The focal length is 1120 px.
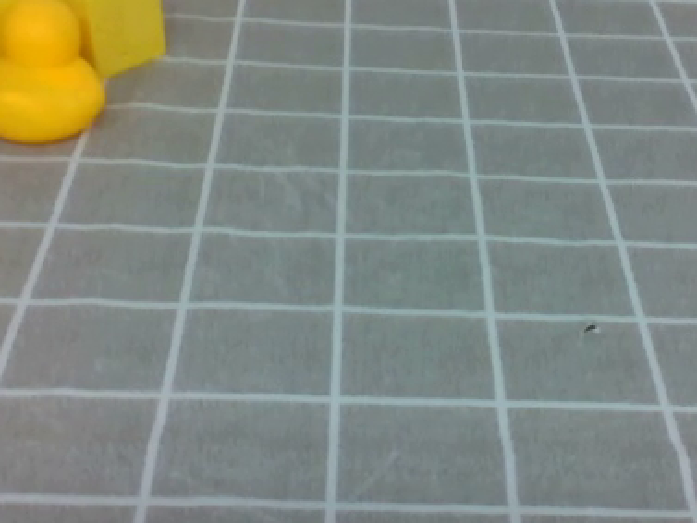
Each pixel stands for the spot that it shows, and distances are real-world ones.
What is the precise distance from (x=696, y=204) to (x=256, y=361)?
19.1 centimetres

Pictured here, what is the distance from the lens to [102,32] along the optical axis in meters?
0.461

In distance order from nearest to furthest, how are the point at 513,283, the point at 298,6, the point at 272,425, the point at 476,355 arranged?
the point at 272,425 → the point at 476,355 → the point at 513,283 → the point at 298,6

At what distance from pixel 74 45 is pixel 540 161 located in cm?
18.7

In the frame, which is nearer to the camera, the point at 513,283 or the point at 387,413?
the point at 387,413

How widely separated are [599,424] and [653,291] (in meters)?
0.072

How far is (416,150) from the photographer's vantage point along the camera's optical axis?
448 millimetres

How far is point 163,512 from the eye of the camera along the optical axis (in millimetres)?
301

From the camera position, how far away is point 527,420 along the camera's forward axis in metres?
0.335

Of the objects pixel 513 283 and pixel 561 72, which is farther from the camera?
pixel 561 72

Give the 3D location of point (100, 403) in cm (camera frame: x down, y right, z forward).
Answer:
(4.2, -7.2, 33.0)

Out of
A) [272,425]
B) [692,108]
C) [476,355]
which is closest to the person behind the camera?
[272,425]

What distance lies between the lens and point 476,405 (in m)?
0.338

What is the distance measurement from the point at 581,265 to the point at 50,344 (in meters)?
0.182

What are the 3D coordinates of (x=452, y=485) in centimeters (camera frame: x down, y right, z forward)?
(6.3, 2.9, 31.3)

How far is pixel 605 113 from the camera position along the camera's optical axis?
480 mm

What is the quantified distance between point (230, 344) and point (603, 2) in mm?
311

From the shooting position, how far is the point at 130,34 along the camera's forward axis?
472mm

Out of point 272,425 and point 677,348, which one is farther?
point 677,348

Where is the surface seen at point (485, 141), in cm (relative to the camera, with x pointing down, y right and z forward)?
(-4.9, 5.6, 45.6)

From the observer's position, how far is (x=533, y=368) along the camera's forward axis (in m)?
0.352

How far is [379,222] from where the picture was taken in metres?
0.407

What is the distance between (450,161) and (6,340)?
0.184m
